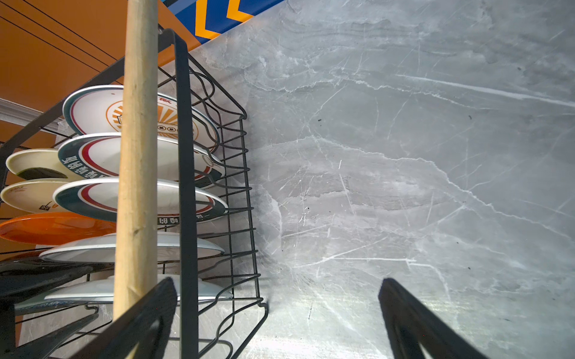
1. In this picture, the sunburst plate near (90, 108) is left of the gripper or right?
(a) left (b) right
a
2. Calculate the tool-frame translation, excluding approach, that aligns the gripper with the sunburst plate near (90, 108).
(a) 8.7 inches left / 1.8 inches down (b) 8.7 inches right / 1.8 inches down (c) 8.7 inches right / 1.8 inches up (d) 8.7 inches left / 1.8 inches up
d
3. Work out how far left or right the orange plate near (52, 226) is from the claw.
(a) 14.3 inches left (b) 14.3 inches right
a
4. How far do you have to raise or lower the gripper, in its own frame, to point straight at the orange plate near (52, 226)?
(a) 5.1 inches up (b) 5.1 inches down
b
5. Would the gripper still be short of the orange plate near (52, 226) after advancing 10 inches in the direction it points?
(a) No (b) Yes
a
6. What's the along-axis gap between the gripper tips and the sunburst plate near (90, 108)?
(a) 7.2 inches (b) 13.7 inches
a
